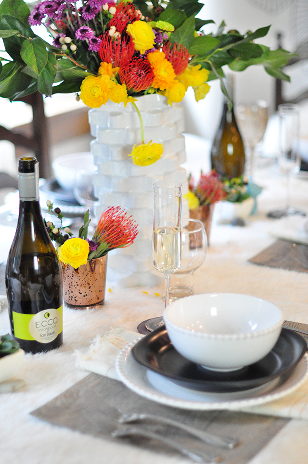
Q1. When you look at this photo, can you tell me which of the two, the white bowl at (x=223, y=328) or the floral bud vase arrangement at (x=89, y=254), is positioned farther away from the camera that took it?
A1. floral bud vase arrangement

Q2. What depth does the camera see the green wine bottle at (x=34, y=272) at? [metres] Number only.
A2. 1.20

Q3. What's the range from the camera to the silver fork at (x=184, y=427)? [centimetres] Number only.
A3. 100

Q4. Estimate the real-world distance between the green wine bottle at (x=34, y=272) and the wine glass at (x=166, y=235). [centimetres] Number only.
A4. 22

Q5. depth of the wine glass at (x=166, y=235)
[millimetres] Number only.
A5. 1257

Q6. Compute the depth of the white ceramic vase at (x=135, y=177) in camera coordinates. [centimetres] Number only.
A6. 147

